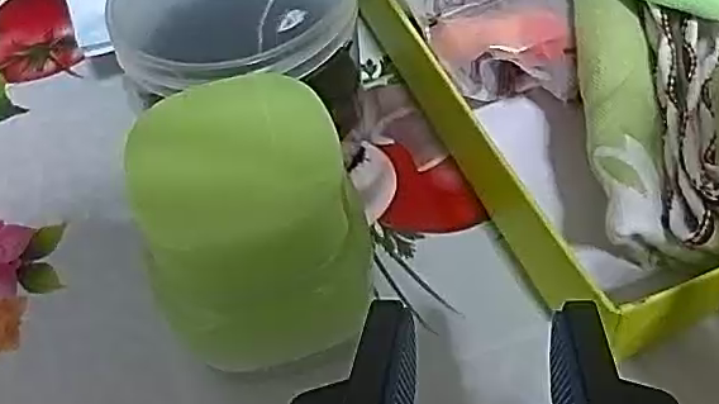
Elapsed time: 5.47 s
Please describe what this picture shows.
Two dark gripper fingers reach over a table with a vegetable and flower pattern, where a rounded green object sits by a clear plastic container and a yellow-green box holds fabric and a plastic-wrapped item.
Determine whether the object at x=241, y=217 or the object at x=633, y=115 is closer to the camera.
object at x=241, y=217
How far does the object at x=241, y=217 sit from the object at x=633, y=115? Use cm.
10.5
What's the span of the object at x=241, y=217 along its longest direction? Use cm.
6.8
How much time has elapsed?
The elapsed time is 5.47 s.
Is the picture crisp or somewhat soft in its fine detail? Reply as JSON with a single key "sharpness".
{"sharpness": "somewhat soft"}
